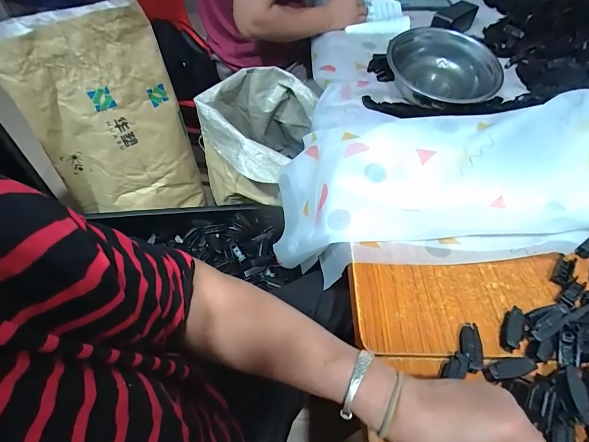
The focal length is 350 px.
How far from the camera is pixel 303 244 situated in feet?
1.680

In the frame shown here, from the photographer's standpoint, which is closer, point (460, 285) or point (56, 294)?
point (56, 294)

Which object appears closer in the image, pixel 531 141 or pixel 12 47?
pixel 531 141

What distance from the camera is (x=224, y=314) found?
1.059 ft

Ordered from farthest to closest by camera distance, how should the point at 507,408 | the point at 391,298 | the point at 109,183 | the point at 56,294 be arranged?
the point at 109,183
the point at 391,298
the point at 507,408
the point at 56,294

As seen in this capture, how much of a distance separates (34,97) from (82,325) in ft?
2.171

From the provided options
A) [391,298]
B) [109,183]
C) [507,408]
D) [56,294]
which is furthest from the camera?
[109,183]

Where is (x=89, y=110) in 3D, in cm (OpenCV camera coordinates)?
(-41.8, -22.6, 71.4)

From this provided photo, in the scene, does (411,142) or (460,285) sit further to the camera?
(411,142)

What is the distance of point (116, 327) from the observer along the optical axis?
0.757 feet

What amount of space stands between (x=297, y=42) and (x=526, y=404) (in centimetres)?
77.8

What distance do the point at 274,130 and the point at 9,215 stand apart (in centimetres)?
78.4

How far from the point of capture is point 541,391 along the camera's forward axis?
0.326m

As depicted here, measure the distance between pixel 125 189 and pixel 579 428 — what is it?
882 millimetres

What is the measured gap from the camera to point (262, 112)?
851 mm

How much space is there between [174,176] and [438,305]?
27.39 inches

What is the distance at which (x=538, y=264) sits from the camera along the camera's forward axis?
0.439 metres

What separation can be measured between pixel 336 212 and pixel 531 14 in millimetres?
747

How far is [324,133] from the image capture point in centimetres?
58.1

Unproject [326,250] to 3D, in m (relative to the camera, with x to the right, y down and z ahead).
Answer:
(0.048, 0.044, 0.519)

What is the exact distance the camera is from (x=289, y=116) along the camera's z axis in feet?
2.833

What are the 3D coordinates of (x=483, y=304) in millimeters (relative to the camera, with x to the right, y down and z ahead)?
(219, 97, 407)

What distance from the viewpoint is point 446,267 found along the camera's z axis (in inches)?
17.05
